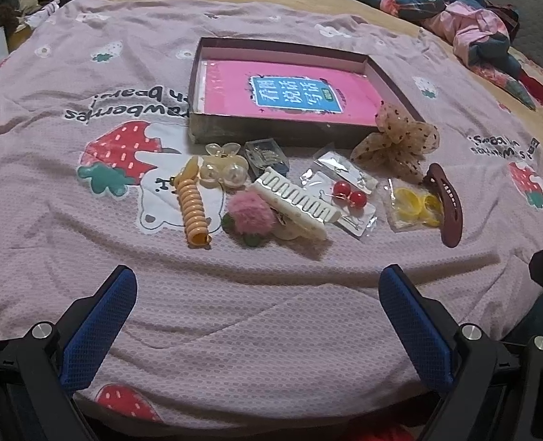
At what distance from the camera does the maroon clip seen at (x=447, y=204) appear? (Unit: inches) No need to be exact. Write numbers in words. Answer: Eleven inches
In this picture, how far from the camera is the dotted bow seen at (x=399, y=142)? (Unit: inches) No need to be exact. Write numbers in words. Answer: Twelve inches
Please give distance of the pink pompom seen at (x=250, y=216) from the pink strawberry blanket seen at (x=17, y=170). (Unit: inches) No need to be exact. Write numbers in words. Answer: Ten inches
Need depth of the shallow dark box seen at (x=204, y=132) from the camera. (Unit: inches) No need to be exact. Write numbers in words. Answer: Eleven inches
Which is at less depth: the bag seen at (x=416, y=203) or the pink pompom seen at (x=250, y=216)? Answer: The pink pompom
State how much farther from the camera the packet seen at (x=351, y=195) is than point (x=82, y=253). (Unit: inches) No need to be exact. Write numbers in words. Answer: Three inches
